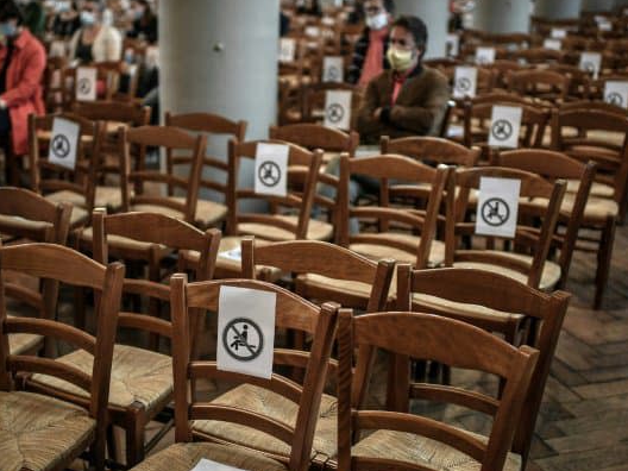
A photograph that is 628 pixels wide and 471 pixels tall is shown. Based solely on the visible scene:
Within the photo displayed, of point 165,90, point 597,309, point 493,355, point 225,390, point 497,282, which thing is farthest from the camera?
point 165,90

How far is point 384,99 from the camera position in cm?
528

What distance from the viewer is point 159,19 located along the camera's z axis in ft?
17.6

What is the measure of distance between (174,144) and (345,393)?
7.72 feet

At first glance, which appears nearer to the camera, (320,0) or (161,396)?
(161,396)

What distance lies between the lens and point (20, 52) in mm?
6078

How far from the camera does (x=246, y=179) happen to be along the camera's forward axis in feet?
17.8

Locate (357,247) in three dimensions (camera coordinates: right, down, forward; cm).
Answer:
(19, 6, 389)

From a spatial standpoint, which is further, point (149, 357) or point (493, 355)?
point (149, 357)

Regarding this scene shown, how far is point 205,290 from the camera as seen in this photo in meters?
2.26

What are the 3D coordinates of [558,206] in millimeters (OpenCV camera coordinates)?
(923, -109, 3388)

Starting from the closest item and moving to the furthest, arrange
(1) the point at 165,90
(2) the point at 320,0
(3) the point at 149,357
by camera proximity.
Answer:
1. (3) the point at 149,357
2. (1) the point at 165,90
3. (2) the point at 320,0

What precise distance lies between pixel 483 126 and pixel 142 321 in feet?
13.9

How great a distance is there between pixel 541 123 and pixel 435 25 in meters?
4.07

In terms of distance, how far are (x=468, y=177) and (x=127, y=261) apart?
169cm

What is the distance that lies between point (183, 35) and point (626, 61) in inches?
214

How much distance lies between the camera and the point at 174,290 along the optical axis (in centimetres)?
227

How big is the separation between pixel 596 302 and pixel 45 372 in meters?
2.98

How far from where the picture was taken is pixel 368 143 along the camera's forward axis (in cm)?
531

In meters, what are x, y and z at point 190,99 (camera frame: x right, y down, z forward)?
(-0.74, -0.82, 5.31)

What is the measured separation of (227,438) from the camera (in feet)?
8.06

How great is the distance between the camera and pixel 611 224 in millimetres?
4507

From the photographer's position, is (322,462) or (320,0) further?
(320,0)
